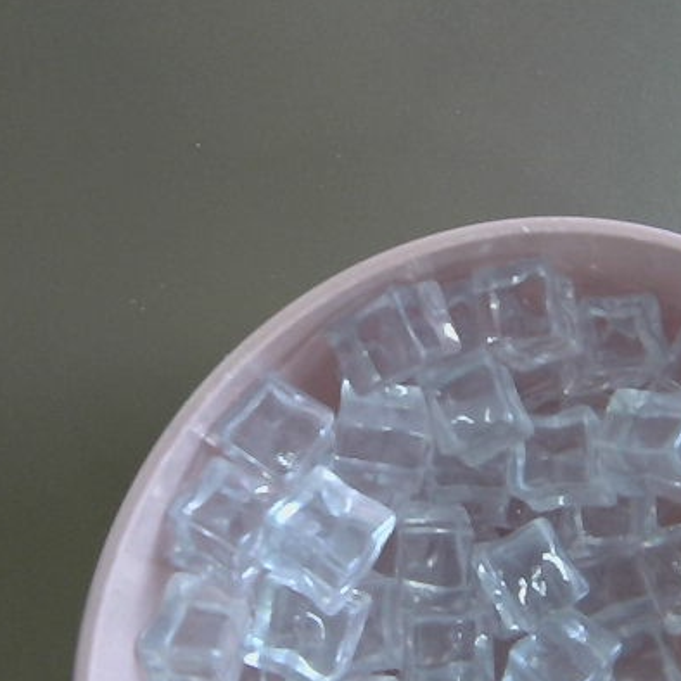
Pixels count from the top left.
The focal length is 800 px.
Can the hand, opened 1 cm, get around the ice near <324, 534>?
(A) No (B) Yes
A
